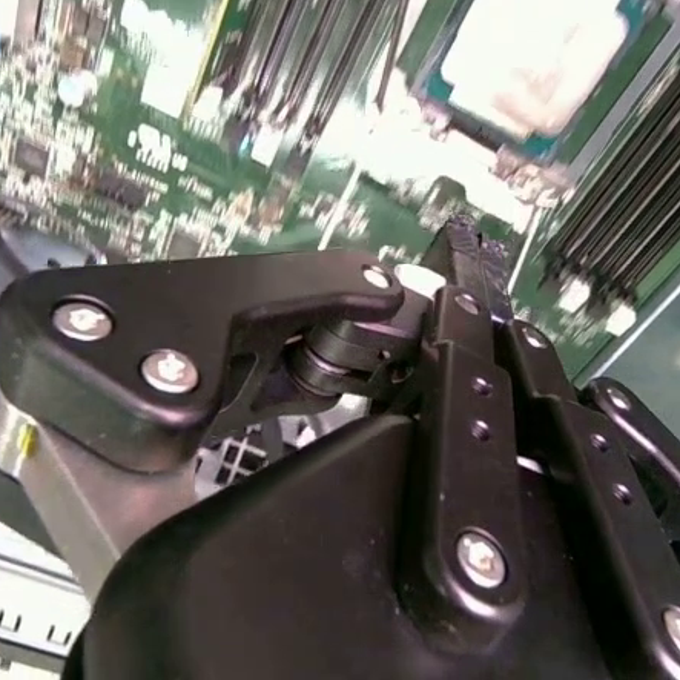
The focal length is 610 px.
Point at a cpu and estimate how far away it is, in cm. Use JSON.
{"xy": [538, 36], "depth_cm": 17.4}
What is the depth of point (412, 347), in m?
0.114
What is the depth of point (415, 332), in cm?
11.5
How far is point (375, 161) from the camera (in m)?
0.206
